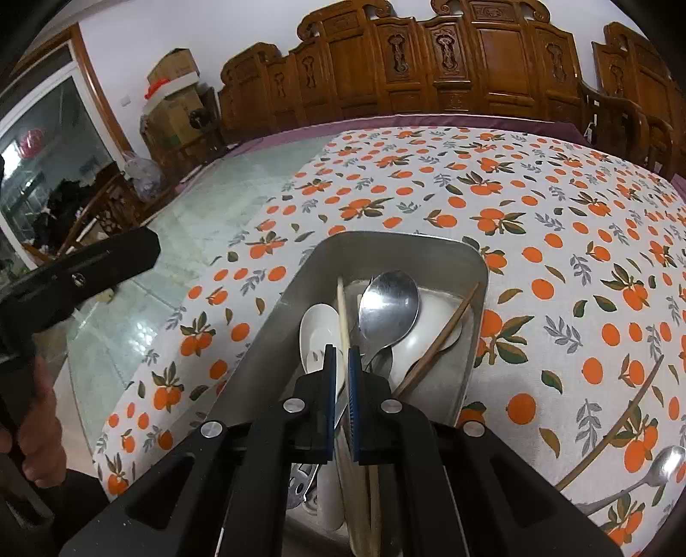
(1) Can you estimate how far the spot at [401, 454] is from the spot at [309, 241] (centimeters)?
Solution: I get 26.3 centimeters.
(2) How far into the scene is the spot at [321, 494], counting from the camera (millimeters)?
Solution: It's 108 millimeters away.
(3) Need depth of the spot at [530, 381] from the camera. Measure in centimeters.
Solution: Roughly 13.3 centimeters.
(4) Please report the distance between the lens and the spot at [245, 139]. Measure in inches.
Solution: It's 59.1 inches away.
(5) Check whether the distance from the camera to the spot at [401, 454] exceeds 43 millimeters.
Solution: yes
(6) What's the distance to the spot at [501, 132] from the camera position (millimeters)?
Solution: Roughly 379 millimeters.
